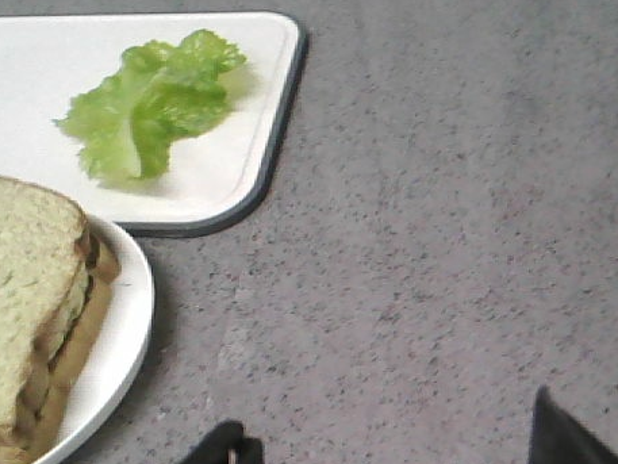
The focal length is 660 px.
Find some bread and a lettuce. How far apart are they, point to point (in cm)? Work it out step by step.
Bread: at (33, 273), depth ≈ 32.6 cm
Lettuce: at (168, 95), depth ≈ 44.1 cm
Offset in the image plane ≈ 12.2 cm
Depth offset = 44.1 − 32.6 = 11.5 cm
Total distance = √(offset in the image plane² + depth offset²) = √(12.2² + 11.5²) = 16.8 cm
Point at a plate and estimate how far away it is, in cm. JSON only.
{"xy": [114, 364], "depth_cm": 32.6}
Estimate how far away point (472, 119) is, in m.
0.441
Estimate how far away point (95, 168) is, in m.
0.410
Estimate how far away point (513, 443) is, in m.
0.295
